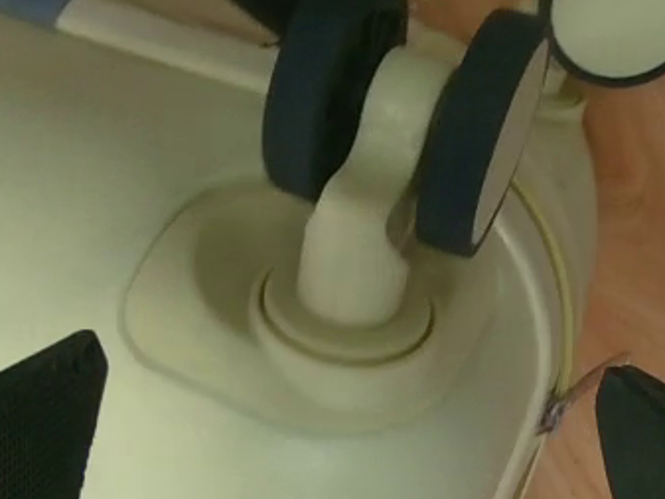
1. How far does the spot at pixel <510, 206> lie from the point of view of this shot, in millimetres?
It's 230 mm away.
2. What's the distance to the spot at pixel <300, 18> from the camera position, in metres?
Estimated at 0.176 m.
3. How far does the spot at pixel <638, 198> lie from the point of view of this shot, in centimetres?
35.9 cm or so.
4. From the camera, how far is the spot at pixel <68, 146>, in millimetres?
The spot at pixel <68, 146> sits about 229 mm away.
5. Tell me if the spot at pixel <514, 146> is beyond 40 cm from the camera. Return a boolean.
False
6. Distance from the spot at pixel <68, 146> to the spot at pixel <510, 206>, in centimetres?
Looks like 12.0 cm.
